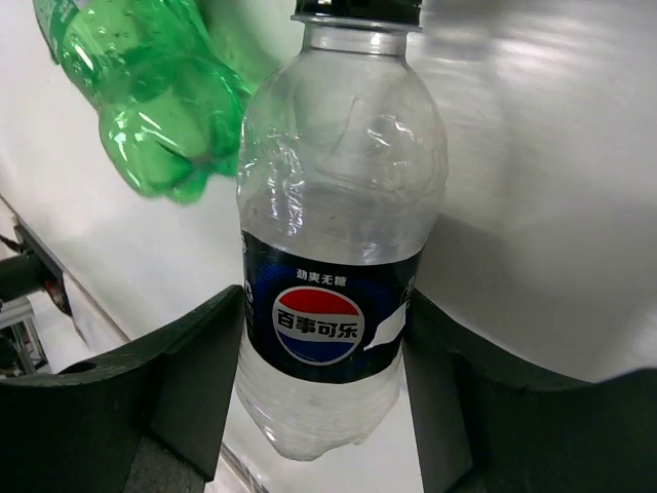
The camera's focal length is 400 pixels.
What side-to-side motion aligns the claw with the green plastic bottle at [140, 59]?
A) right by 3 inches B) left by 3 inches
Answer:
B) left by 3 inches
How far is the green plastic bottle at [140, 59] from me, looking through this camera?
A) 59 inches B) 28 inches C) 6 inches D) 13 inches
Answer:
C) 6 inches
